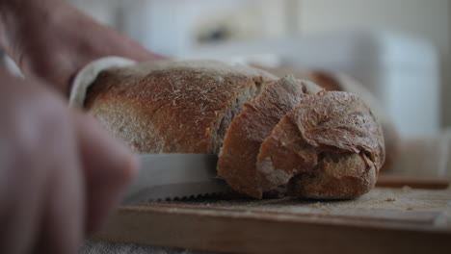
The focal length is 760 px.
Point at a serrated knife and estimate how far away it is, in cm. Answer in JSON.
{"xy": [174, 178], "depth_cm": 56.3}
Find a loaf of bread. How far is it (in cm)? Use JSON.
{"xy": [246, 124], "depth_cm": 58.4}
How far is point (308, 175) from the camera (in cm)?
59.8
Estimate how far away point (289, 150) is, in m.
0.569
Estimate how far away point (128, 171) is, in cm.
42.7
